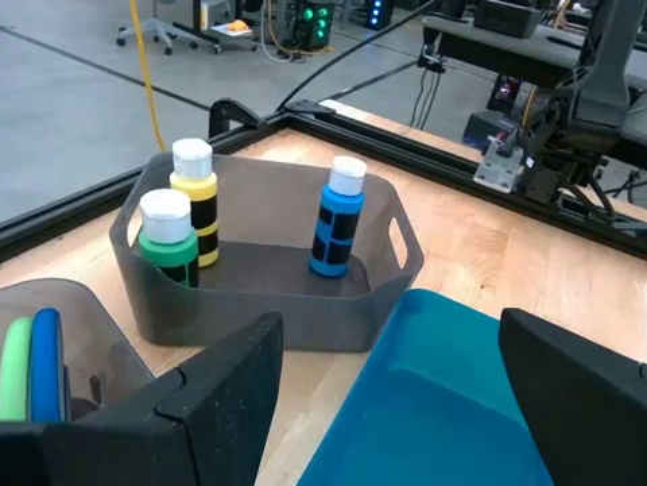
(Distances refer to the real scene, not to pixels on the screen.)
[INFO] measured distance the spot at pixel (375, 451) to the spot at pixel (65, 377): 17.1 cm
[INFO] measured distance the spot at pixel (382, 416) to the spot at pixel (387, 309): 6.9 cm
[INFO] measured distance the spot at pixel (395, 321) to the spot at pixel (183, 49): 438.2 cm
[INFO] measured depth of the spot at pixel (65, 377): 19.9 cm
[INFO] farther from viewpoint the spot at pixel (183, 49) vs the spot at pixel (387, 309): The spot at pixel (183, 49)
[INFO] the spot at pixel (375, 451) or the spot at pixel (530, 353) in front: The spot at pixel (530, 353)
